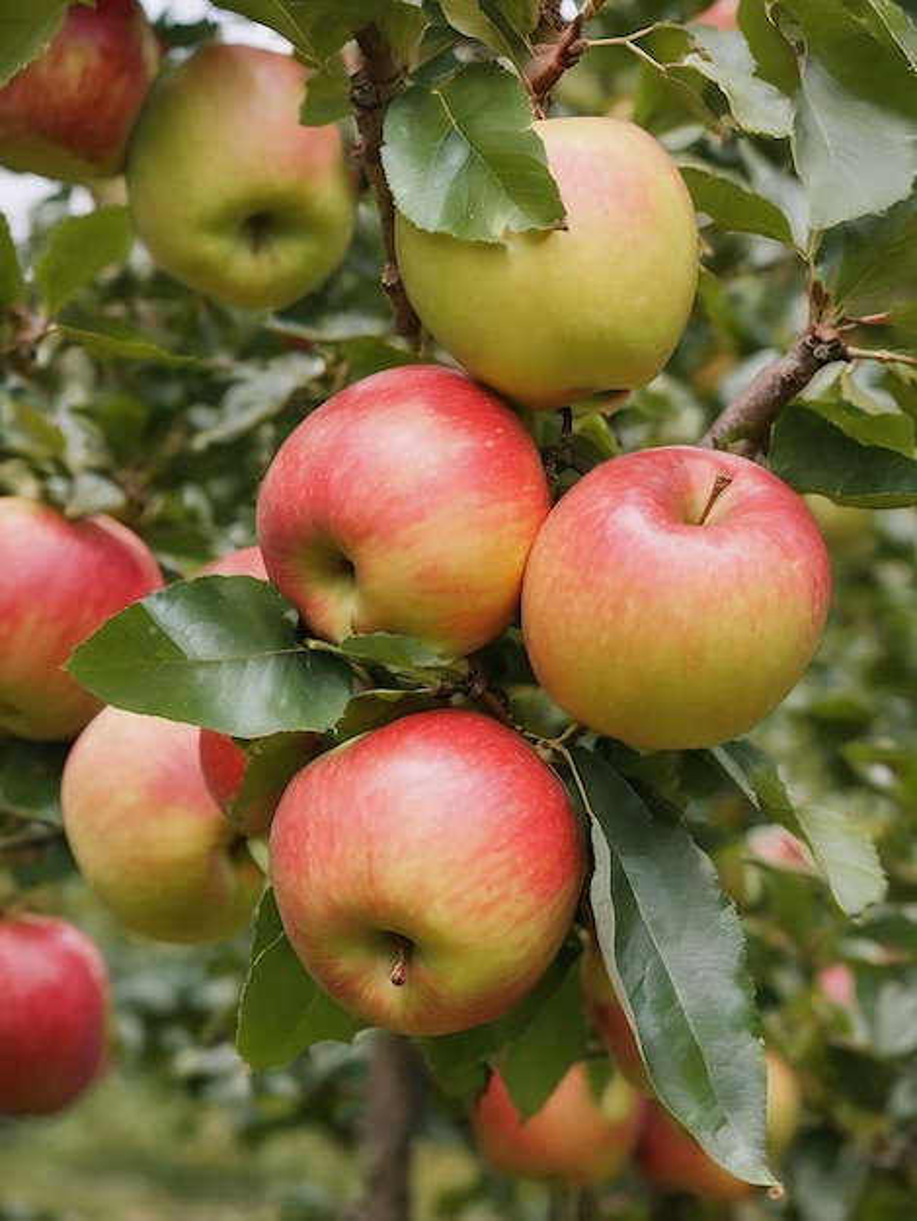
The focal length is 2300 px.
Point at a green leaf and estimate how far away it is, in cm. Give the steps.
Position in the image: (679, 968)
Edge pixels: (594, 753), (754, 1182)
Apparent size = sqrt((754 - 594)^2 + (1182 - 753)^2) = 458 px
True size ≈ 10.8 cm
Depth = focal length * true size / apparent size = 2300 * 10.8 / 458 = 54.2 cm
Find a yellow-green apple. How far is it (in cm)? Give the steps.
Position in the image: (426, 868)
Edge pixels: (383, 1024), (473, 712)
Apparent size = sqrt((473 - 383)^2 + (1024 - 712)^2) = 325 px
True size ≈ 7.6 cm
Depth = focal length * true size / apparent size = 2300 * 7.6 / 325 = 53.8 cm
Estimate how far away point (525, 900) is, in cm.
53.2
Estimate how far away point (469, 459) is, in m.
0.546
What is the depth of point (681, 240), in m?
0.561
